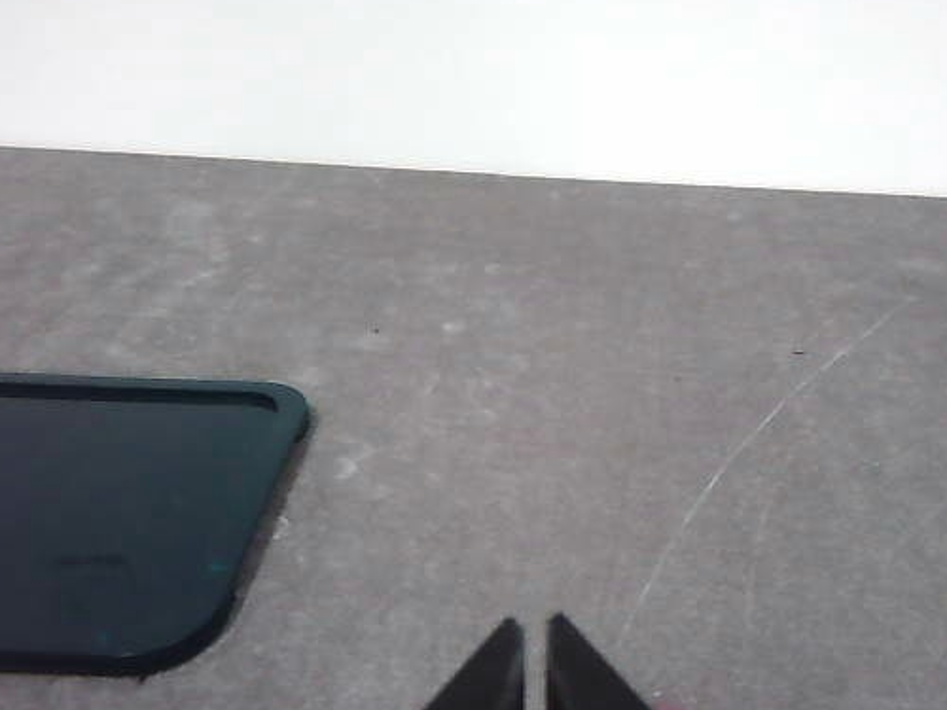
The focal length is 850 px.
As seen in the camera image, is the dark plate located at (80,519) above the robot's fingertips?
yes

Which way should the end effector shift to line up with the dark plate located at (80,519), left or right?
left

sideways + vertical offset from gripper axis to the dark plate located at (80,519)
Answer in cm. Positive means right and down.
-16.4, 6.8

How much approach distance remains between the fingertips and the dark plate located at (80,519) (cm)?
17.7

